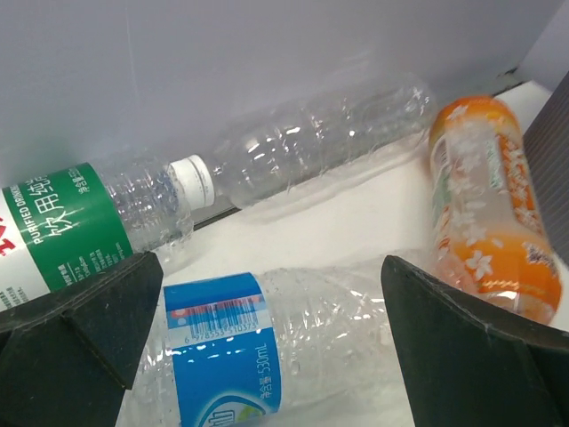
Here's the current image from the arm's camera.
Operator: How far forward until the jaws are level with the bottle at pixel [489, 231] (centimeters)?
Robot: 4.4
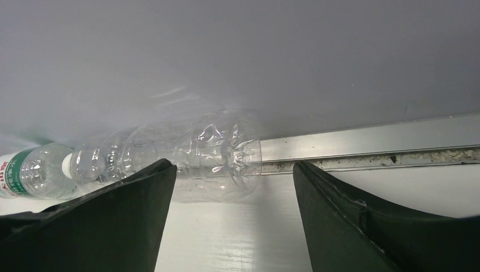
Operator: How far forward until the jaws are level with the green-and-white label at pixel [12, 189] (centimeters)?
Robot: 4.6
